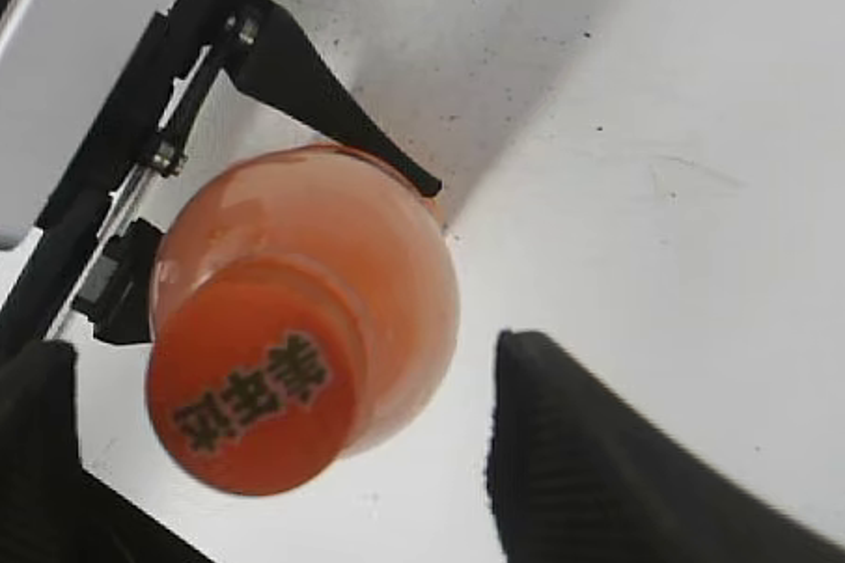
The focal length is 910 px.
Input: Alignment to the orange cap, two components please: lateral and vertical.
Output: It needs 0.4 centimetres left and 0.7 centimetres up.
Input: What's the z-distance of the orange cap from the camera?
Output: Approximately 11.8 centimetres.
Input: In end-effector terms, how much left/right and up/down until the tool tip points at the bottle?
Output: Slide 0.3 centimetres right and 1.3 centimetres up.
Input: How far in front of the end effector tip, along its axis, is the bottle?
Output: 1.0 centimetres in the pointing direction.
